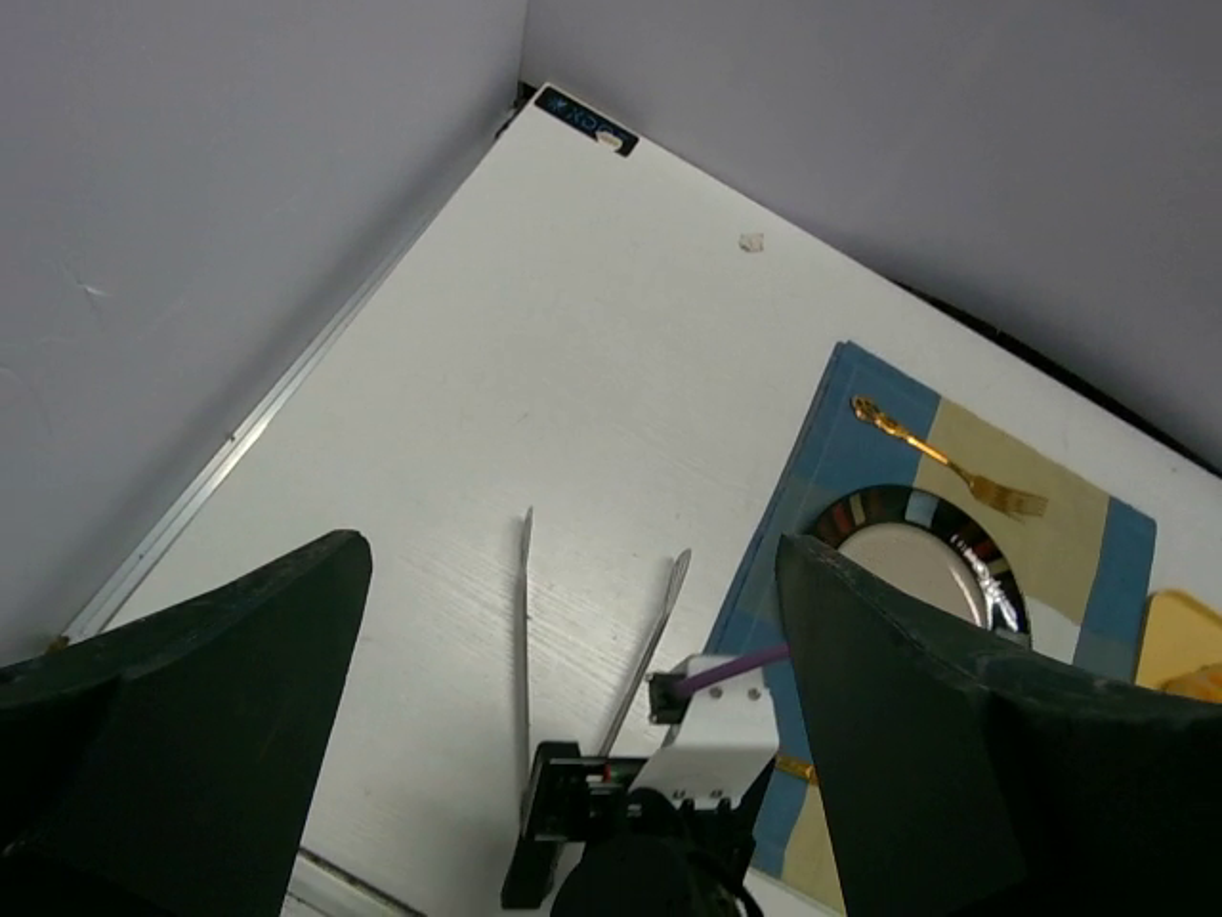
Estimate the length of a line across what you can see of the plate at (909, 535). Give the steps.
Actual size ≈ 18.4 cm
Opposite edges: (837, 502), (1020, 593)
Size in pixels = √((1020 − 837)² + (593 − 502)²) = 204 px
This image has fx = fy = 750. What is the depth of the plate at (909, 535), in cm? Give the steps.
Distance = focal length × actual size / size in pixels = 750 × 18.4 / 204 = 67.6 cm
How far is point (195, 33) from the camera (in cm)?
37.1
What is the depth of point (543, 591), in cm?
58.8
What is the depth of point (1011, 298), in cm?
76.0
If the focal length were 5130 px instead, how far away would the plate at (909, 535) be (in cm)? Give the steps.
Distance = focal length × actual size / size in pixels = 5130 × 18.4 / 204 = 462.7 cm
